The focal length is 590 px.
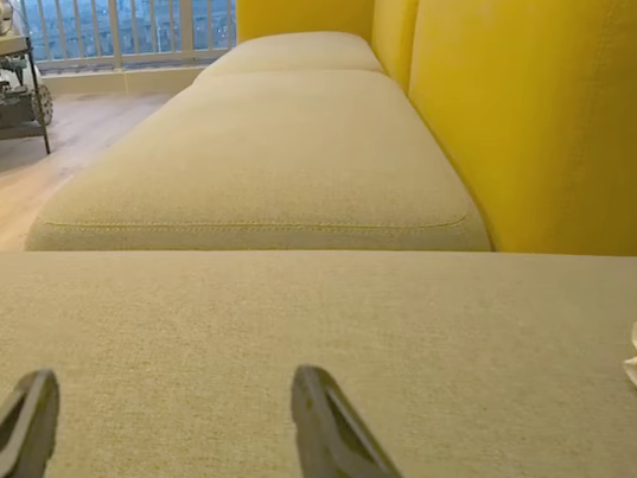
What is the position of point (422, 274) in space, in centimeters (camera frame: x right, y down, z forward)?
(7.1, 2.6, 44.7)

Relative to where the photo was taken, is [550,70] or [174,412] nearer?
[174,412]

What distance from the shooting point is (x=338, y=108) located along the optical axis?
3.644 ft

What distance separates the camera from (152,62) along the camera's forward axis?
12.586ft

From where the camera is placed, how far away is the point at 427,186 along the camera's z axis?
76.7 centimetres

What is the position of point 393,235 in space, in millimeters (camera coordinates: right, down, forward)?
(79, -2, 701)

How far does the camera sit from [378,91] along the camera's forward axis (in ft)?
4.249

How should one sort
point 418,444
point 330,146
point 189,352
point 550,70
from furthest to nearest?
point 330,146 > point 550,70 > point 189,352 > point 418,444

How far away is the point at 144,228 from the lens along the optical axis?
69.3cm

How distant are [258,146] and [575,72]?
0.404 metres

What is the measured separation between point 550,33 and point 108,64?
3.717 m

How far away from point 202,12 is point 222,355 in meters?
3.760

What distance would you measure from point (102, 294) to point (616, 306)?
331 mm

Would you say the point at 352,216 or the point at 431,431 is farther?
the point at 352,216

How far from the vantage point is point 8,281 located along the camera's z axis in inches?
16.70

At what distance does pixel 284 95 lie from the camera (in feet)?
3.986

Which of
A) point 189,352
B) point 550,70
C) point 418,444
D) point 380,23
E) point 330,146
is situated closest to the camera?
point 418,444

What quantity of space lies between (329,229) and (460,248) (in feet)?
0.463

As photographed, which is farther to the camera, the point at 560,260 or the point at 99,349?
the point at 560,260

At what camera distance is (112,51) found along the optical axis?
381.5 cm

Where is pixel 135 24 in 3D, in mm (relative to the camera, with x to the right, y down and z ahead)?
(-1149, -1385, 3756)

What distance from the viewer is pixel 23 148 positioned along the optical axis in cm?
239.6

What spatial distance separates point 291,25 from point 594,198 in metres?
2.317
